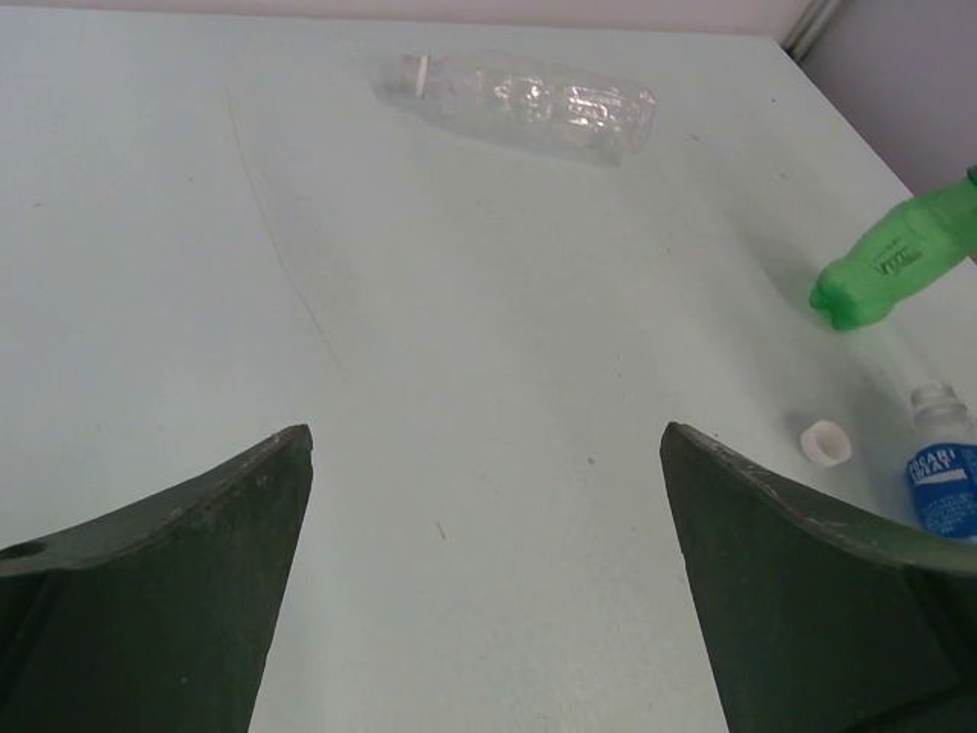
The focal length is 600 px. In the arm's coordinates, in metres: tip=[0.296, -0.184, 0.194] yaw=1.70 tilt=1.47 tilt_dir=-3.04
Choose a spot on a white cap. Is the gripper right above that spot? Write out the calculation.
White cap: at (826, 443)
Where the gripper would land: (394, 604)
Error right in the picture ≈ 0.296 m
Error up in the picture ≈ 0.124 m
Picture right, in the arm's axes = (cos(yaw), sin(yaw)) = (cos(1.70), sin(1.70)) = (-0.129, 0.992)
Picture up, in the arm's axes = (-sin(yaw), cos(yaw)) = (-0.992, -0.129)
Move = error right · picture right + error up · picture up = 0.296 · (-0.129, 0.992) + 0.124 · (-0.992, -0.129) = (-0.161, 0.278) m
Goal = tip + move = (0.296, -0.184) + (-0.161, 0.278) = (0.135, 0.094) m
Length of the move = √((-0.161)² + 0.278²) = 0.321 m
Lined up (within 0.02 m)? 0.321 ≥ 0.02, so no
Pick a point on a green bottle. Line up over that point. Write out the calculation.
Green bottle: at (924, 237)
Where the gripper would land: (394, 604)
Error right in the picture ≈ 0.336 m
Error up in the picture ≈ 0.241 m
Picture right, in the arm's axes = (cos(yaw), sin(yaw)) = (cos(1.70), sin(1.70)) = (-0.129, 0.992)
Picture up, in the arm's axes = (-sin(yaw), cos(yaw)) = (-0.992, -0.129)
Move = error right · picture right + error up · picture up = 0.336 · (-0.129, 0.992) + 0.241 · (-0.992, -0.129) = (-0.282, 0.302) m
Goal = tip + move = (0.296, -0.184) + (-0.282, 0.302) = (0.014, 0.118) m
Length of the move = √((-0.282)² + 0.302²) = 0.413 m
Already lined up (within 0.02 m)? 0.413 ≥ 0.02, so no
